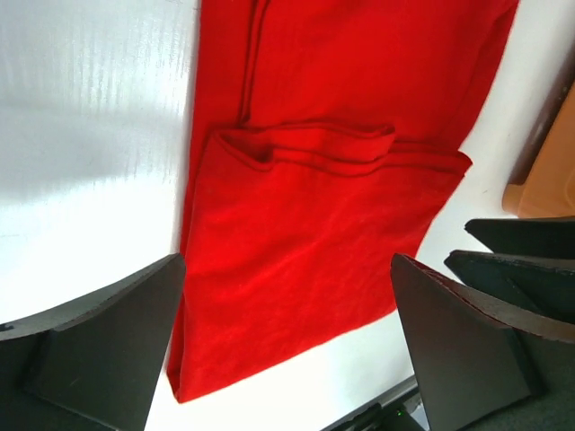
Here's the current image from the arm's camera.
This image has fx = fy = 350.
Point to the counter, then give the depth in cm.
(91, 108), 14.8 cm

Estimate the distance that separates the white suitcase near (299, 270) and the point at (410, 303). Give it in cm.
not in the image

